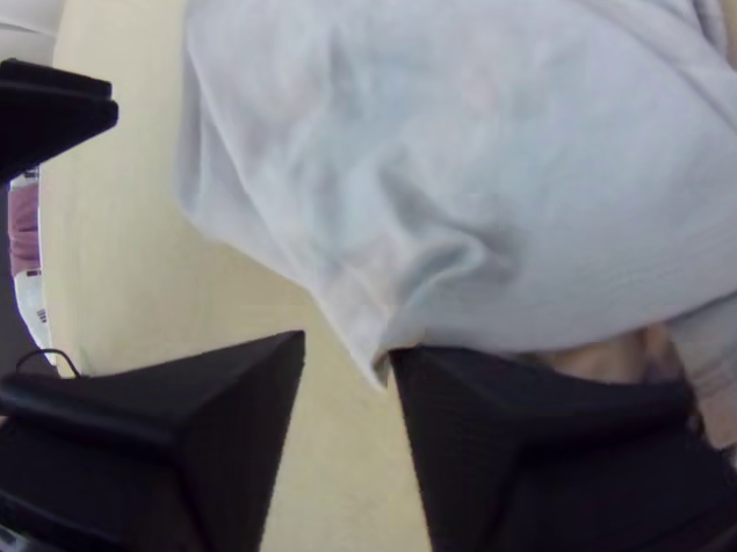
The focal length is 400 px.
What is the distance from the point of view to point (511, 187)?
0.440ft

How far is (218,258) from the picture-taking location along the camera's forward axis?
251 millimetres

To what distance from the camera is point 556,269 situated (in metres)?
0.13

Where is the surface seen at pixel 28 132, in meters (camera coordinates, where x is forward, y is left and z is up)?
(0.106, 0.134, 0.053)

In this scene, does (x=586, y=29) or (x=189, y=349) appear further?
(x=189, y=349)

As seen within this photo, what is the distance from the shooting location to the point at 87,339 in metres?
0.44

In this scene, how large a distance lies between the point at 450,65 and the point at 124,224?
319mm

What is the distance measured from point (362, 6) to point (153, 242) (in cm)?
24.7

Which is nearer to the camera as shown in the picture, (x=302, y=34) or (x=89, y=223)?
(x=302, y=34)

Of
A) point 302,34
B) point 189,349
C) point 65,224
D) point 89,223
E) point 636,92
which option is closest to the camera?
point 636,92

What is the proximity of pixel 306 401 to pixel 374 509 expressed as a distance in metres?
0.08

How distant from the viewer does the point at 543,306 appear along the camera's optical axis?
12.7 cm

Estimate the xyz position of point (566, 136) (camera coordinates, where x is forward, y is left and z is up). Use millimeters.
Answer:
(124, -72, 48)

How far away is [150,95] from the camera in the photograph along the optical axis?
10.77 inches

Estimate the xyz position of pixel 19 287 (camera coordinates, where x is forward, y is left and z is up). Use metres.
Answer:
(0.773, 0.942, -0.060)

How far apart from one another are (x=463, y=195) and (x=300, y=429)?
18.1 cm

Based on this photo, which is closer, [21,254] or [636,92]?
[636,92]

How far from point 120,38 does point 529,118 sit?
1.329 feet

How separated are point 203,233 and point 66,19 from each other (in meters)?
0.57

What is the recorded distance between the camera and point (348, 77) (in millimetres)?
161

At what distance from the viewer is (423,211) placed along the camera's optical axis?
143mm

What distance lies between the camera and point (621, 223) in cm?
11.6

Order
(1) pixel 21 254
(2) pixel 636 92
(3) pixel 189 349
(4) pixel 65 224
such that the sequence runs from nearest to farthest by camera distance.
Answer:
(2) pixel 636 92, (3) pixel 189 349, (4) pixel 65 224, (1) pixel 21 254
